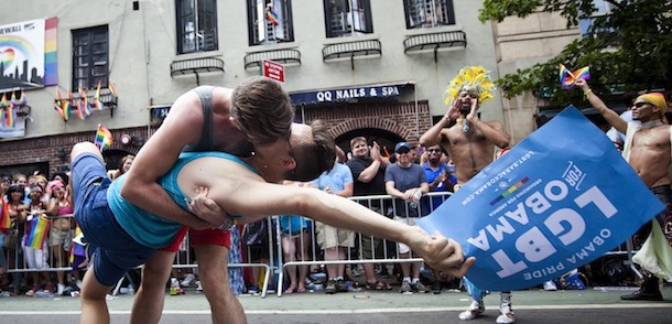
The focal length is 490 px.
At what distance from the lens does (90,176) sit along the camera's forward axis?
107 inches

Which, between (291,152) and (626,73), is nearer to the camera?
(291,152)

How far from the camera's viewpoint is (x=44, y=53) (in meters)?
14.2

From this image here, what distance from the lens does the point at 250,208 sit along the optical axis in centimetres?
190

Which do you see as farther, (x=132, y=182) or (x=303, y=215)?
(x=132, y=182)

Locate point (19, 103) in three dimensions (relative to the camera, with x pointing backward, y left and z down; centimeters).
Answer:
(-1396, 899, -167)

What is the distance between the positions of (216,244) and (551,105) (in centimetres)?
1044

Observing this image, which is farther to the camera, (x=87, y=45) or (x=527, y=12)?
(x=87, y=45)

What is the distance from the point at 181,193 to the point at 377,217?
88 centimetres

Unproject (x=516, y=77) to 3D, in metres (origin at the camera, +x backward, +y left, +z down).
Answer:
(-9.09, -3.33, -1.56)

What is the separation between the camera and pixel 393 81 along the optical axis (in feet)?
40.5

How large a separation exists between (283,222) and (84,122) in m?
9.47

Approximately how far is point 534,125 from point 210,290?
10363mm

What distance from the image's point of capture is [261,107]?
79.7 inches

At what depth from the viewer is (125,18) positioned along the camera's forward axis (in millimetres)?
13844

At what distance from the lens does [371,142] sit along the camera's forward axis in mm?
12539

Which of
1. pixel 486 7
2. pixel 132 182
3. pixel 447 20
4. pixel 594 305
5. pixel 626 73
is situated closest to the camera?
pixel 132 182

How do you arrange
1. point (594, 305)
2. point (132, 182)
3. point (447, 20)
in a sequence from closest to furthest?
point (132, 182)
point (594, 305)
point (447, 20)

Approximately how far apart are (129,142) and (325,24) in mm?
6065

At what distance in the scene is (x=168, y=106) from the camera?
12992 millimetres

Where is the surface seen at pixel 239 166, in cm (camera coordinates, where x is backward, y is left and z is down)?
(-205, 40, 2)

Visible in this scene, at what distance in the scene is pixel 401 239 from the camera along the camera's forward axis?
1791 millimetres

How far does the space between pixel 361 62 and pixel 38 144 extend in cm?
932
